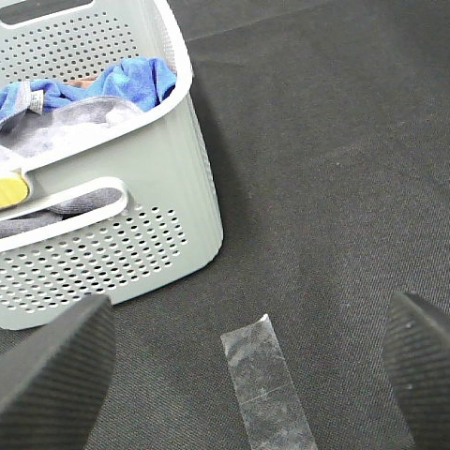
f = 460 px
Q1. How much farther forward along the tool axis is the bright blue cloth at column 139, row 82 than the fingertips, in cm? No need to be exact.
A1. 43 cm

Q2. If I wanted my jaws lined up with the bright blue cloth at column 139, row 82, how far would I slide sideways, in cm? No need to be exact.
A2. Left: 12 cm

Q3. What's the forward offset of the grey towel at column 61, row 128 from the fingertips along the tool axis, in cm? No need to be exact.
A3. 37 cm

Q4. To get my fingers lined up with the grey perforated basket at column 111, row 253, which way and how far do I move sideways, in cm? No need to be exact.
A4. Left: 11 cm

